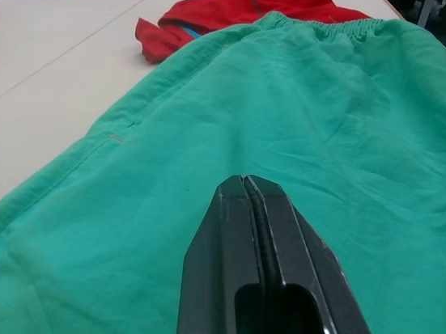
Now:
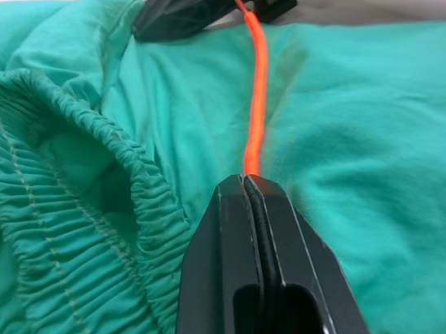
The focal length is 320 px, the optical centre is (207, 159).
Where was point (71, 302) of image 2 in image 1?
out of view
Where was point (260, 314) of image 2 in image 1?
on the gripper
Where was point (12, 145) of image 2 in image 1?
out of view
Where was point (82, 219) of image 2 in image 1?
out of view
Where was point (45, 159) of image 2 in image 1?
out of view
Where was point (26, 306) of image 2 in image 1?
out of view
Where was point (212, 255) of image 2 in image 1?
on the gripper
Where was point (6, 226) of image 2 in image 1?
out of view
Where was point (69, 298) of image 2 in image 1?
out of view
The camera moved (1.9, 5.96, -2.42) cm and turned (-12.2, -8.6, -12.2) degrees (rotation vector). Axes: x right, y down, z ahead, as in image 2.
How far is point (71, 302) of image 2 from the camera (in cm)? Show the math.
Same point in image 1: out of view, so can't triangulate
Depth: about 7.5 cm
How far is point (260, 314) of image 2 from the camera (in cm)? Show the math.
Same point in image 1: it moves with the camera, so can't triangulate
Depth: about 5.9 cm
